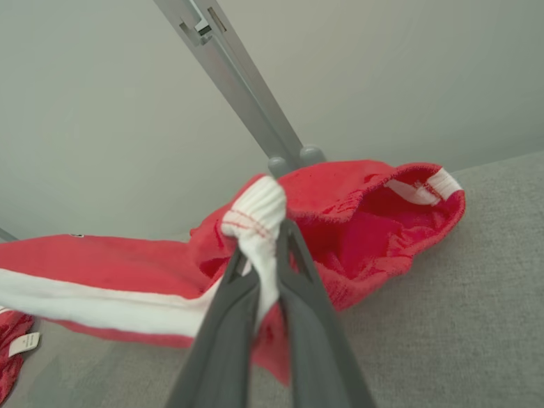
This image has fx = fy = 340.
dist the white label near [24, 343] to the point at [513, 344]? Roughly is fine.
0.47 m

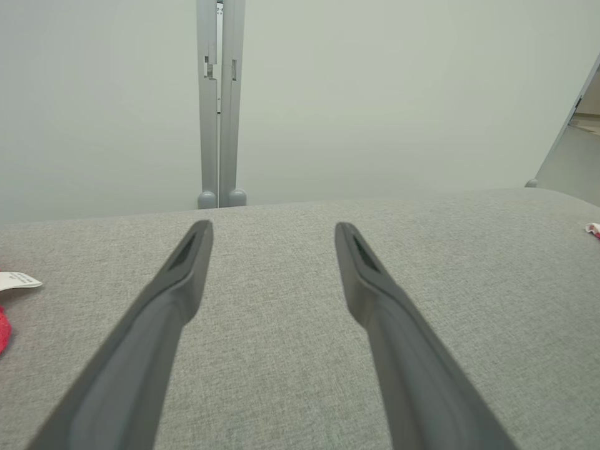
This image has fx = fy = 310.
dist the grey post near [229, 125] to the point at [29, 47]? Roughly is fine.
0.34 m

